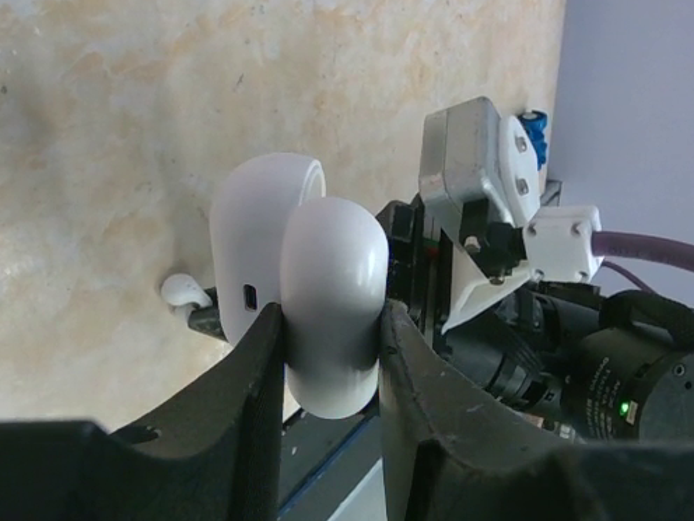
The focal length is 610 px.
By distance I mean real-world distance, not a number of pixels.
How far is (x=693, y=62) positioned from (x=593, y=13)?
0.444ft

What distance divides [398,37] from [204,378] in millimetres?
379

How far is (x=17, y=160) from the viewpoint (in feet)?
0.724

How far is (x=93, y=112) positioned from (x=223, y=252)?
0.134m

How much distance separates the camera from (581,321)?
0.284 m

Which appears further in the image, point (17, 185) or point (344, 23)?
point (344, 23)

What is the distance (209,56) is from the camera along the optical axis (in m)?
0.287

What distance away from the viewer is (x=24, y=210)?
22.7 centimetres

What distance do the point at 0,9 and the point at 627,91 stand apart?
0.777 m

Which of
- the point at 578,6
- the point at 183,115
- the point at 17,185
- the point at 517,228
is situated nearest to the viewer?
the point at 517,228

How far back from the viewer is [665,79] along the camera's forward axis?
30.00 inches

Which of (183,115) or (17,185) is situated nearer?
(17,185)

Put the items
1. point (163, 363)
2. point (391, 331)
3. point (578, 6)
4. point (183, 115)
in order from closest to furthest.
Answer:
point (391, 331) → point (183, 115) → point (163, 363) → point (578, 6)

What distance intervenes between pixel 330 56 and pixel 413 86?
11.4 cm

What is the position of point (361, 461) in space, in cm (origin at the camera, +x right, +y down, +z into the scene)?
(1.2, 17.1, 52.2)

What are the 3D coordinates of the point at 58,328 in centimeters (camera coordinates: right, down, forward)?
(-12.2, 2.9, 25.2)

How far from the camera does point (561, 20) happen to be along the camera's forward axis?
74.8cm

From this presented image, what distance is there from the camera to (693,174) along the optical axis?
79.1 cm

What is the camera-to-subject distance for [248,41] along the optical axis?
1.004 feet

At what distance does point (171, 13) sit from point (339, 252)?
0.621 feet

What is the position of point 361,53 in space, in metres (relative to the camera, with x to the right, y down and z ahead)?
(0.009, -0.136, 0.394)

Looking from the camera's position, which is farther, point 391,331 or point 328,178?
point 328,178

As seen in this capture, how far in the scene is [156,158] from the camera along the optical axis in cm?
27.4
